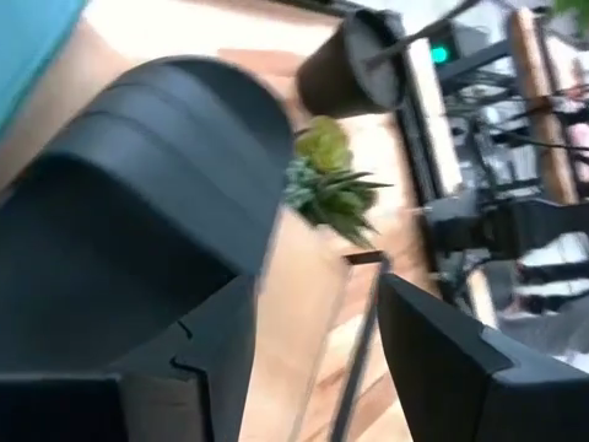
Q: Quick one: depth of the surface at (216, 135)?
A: 16.6 centimeters
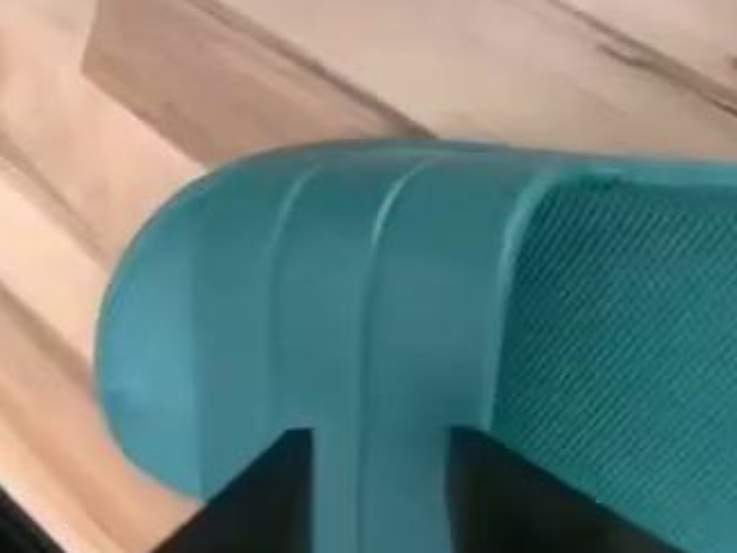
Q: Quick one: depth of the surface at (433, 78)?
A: 17.4 centimeters
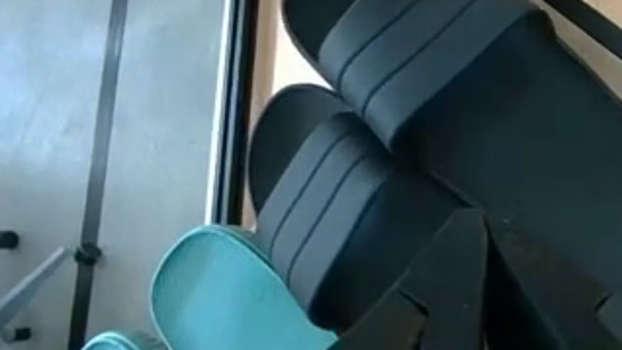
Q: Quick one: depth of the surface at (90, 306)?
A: 210.1 centimeters
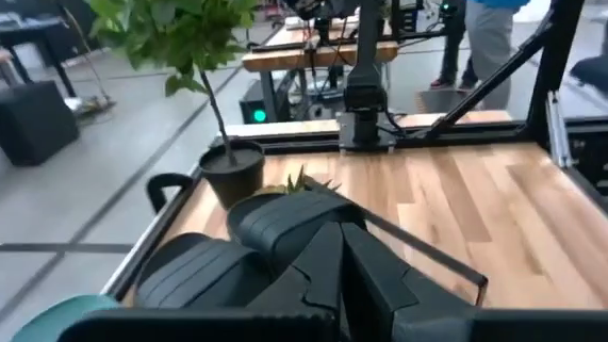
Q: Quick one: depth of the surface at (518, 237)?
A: 51.1 centimeters
